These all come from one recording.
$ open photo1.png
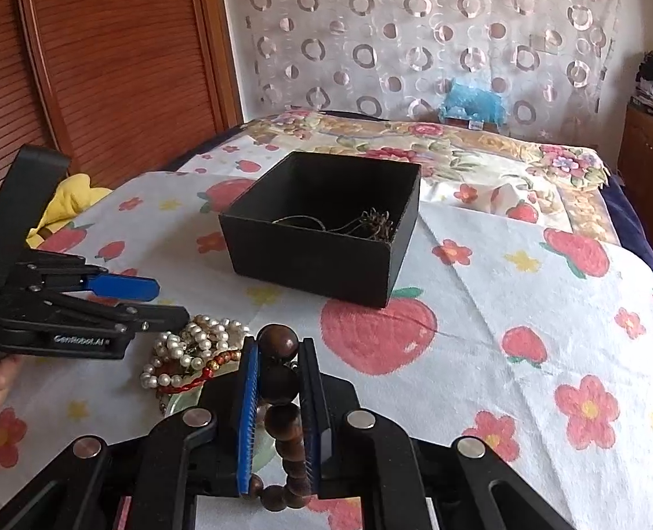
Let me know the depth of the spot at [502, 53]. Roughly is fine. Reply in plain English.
The camera is 1518 mm from the spot at [502, 53].
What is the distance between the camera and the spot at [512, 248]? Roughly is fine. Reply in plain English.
290 mm.
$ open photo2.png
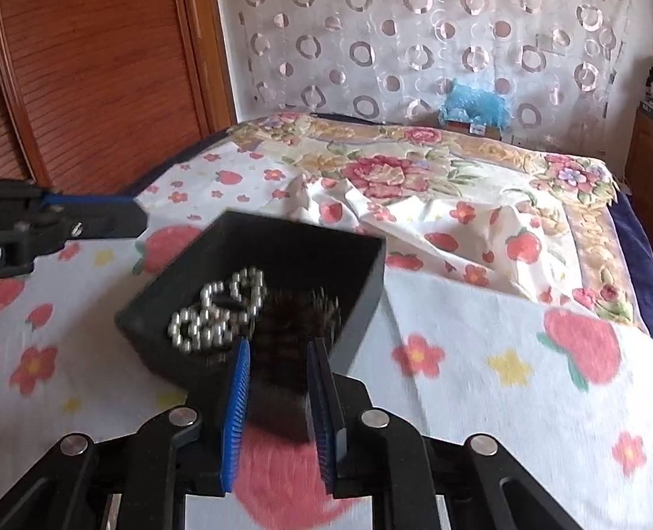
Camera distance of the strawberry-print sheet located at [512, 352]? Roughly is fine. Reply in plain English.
218 mm.
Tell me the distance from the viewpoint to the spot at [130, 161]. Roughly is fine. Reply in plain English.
Maybe 966 mm.
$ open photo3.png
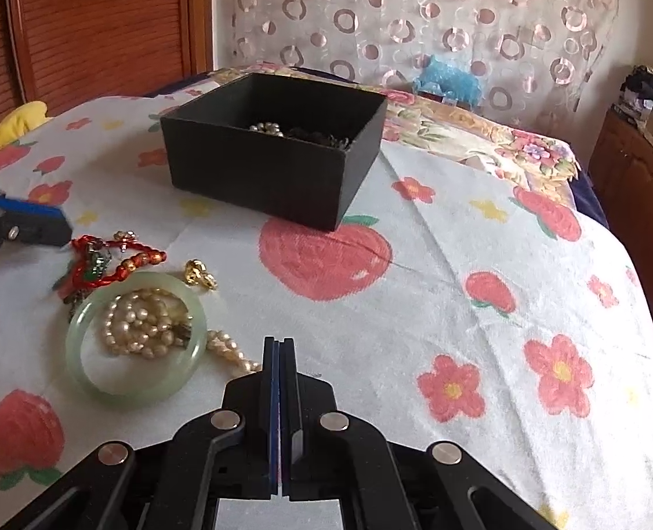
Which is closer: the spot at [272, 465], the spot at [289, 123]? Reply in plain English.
the spot at [272, 465]
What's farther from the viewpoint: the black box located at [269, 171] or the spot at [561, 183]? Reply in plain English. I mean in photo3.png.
the spot at [561, 183]
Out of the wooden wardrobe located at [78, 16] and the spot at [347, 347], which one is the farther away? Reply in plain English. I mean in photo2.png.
the wooden wardrobe located at [78, 16]
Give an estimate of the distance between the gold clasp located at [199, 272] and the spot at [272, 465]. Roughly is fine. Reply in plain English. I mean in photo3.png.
It comes to 125 mm.
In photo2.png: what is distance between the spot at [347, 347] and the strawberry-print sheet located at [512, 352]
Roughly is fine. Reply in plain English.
Just about 123 mm.
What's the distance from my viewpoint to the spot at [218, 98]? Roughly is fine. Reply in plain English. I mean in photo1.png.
Estimated at 1284 mm.
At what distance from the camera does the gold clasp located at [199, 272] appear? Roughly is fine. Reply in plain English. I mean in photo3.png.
Roughly 176 mm from the viewpoint.
